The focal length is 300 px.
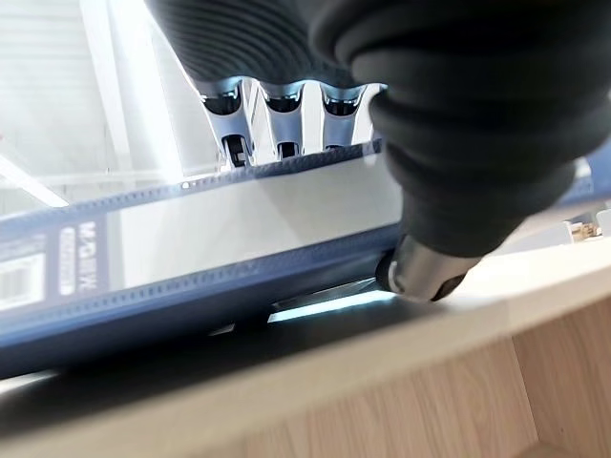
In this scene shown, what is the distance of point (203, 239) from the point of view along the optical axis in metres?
0.096

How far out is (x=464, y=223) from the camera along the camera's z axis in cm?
7.1

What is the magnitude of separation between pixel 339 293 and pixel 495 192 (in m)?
0.111

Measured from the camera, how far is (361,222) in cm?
9.9

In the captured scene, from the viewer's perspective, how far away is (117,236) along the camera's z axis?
9.7cm

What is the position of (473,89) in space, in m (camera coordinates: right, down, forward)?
(0.028, -0.027, 0.051)

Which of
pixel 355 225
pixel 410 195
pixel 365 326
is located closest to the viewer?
pixel 410 195

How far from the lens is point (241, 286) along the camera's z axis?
0.303 ft

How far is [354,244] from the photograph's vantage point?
0.319 ft

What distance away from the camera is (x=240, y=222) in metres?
0.098

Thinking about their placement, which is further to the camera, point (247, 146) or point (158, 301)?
point (247, 146)

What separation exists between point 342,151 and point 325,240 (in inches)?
1.38

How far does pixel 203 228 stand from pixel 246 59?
0.167 feet

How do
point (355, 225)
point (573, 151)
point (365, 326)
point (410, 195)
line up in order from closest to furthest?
1. point (573, 151)
2. point (410, 195)
3. point (355, 225)
4. point (365, 326)

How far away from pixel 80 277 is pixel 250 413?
68 millimetres

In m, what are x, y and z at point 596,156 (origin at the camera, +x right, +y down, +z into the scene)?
(0.093, -0.029, 0.097)

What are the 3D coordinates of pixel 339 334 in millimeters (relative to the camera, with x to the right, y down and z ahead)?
(11, 37, 124)

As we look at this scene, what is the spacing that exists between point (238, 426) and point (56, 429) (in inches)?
1.98

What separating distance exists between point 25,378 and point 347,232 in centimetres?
15.9

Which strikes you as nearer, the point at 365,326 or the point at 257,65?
the point at 257,65

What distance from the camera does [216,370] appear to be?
0.108m

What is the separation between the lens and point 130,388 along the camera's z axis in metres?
0.108

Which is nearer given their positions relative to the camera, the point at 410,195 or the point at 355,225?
the point at 410,195
